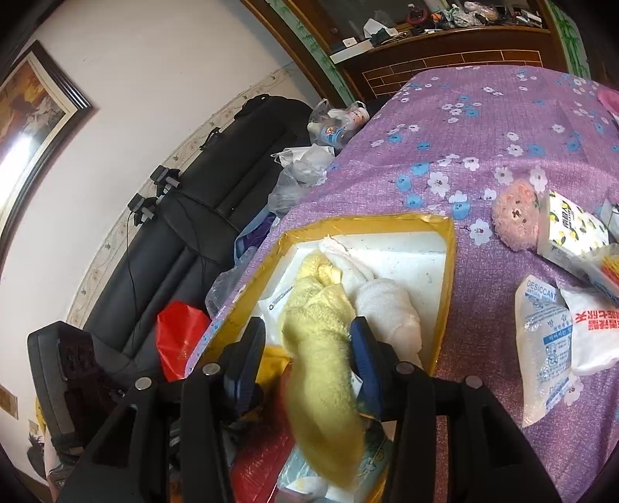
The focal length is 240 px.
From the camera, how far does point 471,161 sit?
7.10 inches

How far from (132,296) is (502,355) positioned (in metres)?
1.169

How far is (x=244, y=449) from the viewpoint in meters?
0.134

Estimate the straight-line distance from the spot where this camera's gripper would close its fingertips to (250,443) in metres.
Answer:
0.110

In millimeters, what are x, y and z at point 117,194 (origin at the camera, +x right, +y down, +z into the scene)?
(-974, -338, 888)

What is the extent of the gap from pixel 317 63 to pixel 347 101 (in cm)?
36.2

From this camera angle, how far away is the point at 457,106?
289mm

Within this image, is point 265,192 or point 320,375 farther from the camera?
point 265,192

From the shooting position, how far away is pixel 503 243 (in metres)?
0.149

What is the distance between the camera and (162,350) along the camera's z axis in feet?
2.163

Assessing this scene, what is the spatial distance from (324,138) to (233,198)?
1.672 ft

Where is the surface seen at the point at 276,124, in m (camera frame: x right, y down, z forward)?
(-0.176, -0.743, 1.138)

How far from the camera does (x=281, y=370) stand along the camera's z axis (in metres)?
0.176

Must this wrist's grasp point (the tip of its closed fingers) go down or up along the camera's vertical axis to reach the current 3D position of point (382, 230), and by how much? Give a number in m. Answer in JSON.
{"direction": "up", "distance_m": 0.062}

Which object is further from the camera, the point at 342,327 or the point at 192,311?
the point at 192,311

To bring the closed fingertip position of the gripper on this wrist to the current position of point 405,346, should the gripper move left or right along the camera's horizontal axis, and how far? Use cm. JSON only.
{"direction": "right", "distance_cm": 4.7}

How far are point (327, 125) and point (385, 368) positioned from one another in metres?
1.167

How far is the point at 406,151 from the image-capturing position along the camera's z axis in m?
0.288

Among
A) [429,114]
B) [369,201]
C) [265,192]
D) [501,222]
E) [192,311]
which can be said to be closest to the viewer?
[501,222]

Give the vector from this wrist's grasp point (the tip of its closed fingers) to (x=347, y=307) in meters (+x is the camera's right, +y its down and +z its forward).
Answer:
(0.022, -0.009, 0.007)

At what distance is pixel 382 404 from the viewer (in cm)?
6.2

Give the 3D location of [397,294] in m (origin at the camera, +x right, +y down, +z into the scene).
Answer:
(0.052, 0.020, 0.132)

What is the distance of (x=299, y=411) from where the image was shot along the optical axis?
9.2cm

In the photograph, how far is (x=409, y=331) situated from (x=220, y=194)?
3.560 ft

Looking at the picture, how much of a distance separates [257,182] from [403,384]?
1.135 m

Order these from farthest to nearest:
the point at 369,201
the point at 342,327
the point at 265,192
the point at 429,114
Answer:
the point at 265,192 > the point at 429,114 > the point at 369,201 > the point at 342,327
